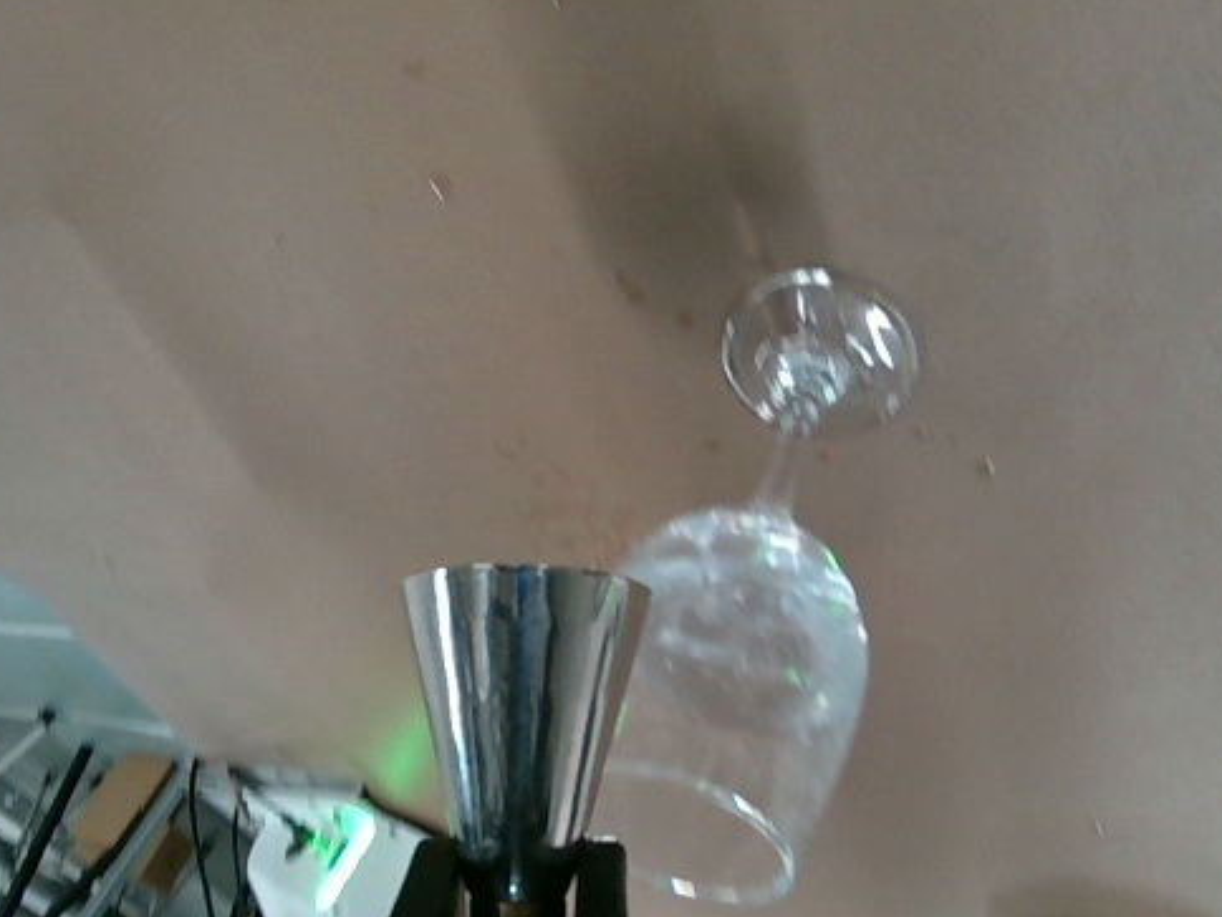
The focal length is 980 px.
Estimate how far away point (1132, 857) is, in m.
0.519
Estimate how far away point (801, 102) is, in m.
0.289
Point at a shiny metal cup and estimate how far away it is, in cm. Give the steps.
Pixel: (528, 645)
Opposite edges: (526, 567), (526, 900)
Apparent span = 900 − 567 = 333 px
True span ≈ 4.9 cm
Distance = focal length × true span ÷ apparent span = 980 × 4.9 ÷ 333 = 14.4 cm
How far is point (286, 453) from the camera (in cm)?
50.2
